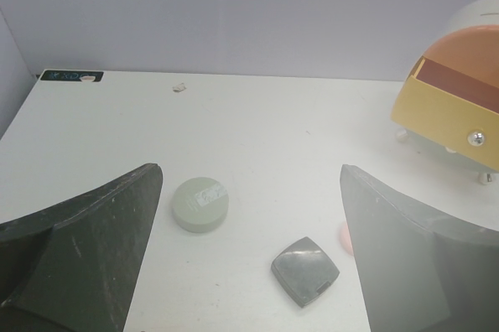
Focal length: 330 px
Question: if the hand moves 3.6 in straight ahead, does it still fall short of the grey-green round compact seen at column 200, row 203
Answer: yep

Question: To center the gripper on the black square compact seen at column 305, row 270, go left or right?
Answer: The answer is right.

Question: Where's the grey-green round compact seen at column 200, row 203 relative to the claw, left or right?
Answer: Left, judging by the image.

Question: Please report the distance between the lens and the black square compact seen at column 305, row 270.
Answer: Its depth is about 15.9 in.

